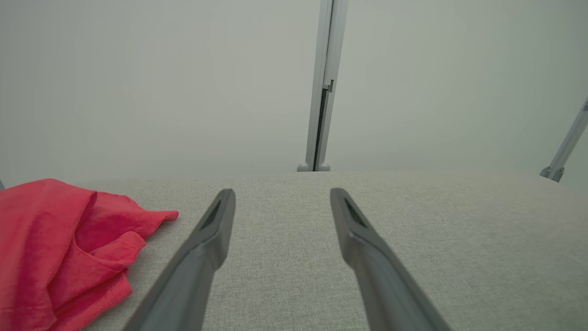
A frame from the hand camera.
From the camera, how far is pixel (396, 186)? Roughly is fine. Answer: Looks like 0.42m.
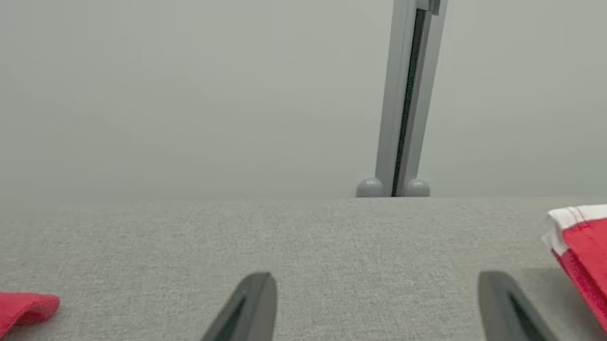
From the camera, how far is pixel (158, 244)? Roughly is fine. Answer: Looks like 0.33m.
